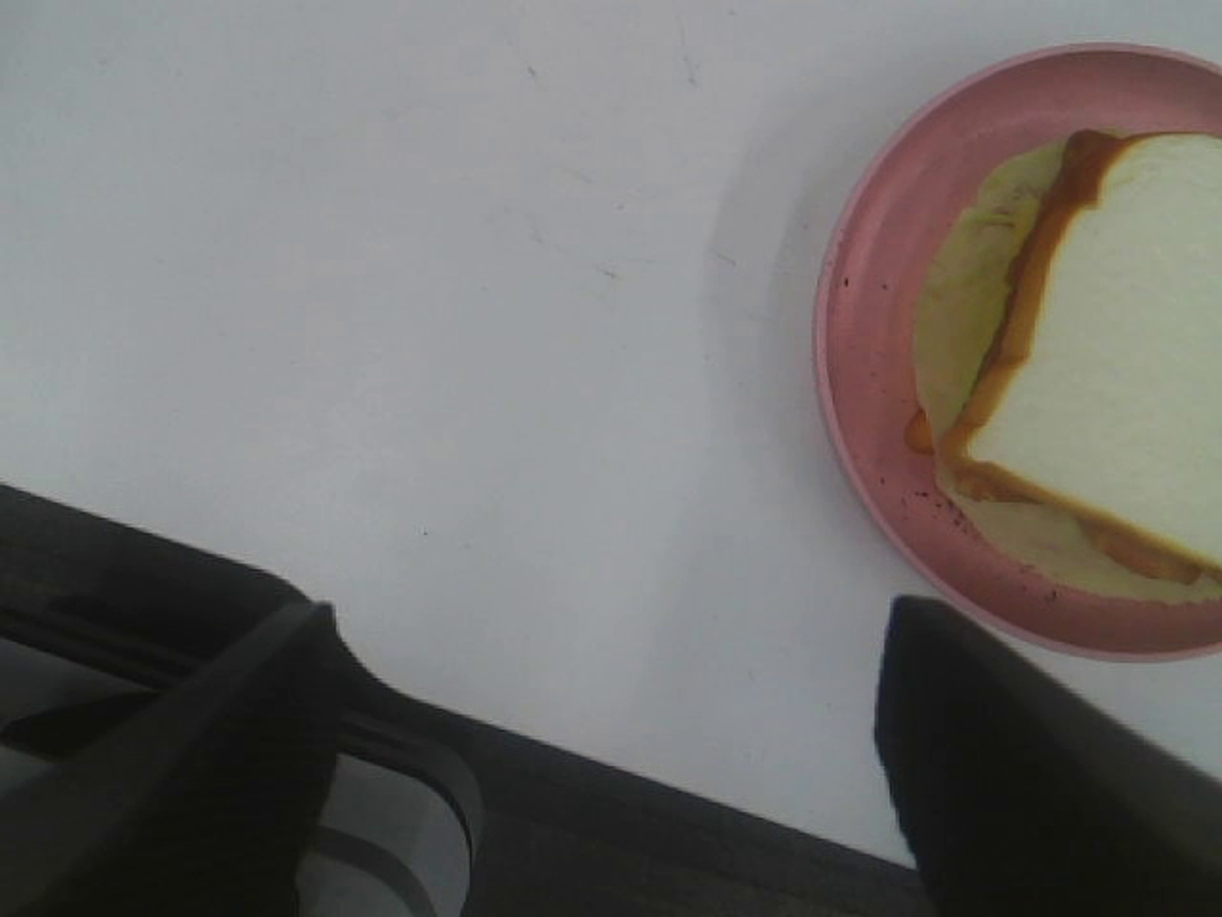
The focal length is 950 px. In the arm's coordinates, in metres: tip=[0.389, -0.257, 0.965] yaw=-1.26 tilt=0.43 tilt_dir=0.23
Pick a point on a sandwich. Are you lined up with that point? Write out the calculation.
Sandwich: pixel (1117, 344)
Going straight down, the gripper lands at: (574, 548)
Offset right in the picture ≈ 0.167 m
Offset up in the picture ≈ 0.066 m
Picture right, in the arm's axes = (cos(yaw), sin(yaw)) = (cos(-1.26), sin(-1.26)) = (0.306, -0.952)
Picture up, in the arm's axes = (-sin(yaw), cos(yaw)) = (0.952, 0.306)
Move = offset right · picture right + offset up · picture up = 0.167 · (0.306, -0.952) + 0.066 · (0.952, 0.306) = (0.114, -0.139) m
Goal = tip + move = (0.389, -0.257) + (0.114, -0.139) = (0.503, -0.396) m
Length of the move = √(0.114² + (-0.139)²) = 0.180 m
Lined up (within 0.02 m)? 0.180 ≥ 0.02, so no
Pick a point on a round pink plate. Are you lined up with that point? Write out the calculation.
Round pink plate: pixel (869, 383)
Going straight down, the gripper lands at: (574, 548)
Offset right in the picture ≈ 0.105 m
Offset up in the picture ≈ 0.059 m
Picture right, in the arm's axes = (cos(yaw), sin(yaw)) = (cos(-1.26), sin(-1.26)) = (0.306, -0.952)
Picture up, in the arm's axes = (-sin(yaw), cos(yaw)) = (0.952, 0.306)
Move = offset right · picture right + offset up · picture up = 0.105 · (0.306, -0.952) + 0.059 · (0.952, 0.306) = (0.088, -0.082) m
Goal = tip + move = (0.389, -0.257) + (0.088, -0.082) = (0.477, -0.339) m
Length of the move = √(0.088² + (-0.082)²) = 0.120 m
Lined up (within 0.02 m)? 0.120 ≥ 0.02, so no
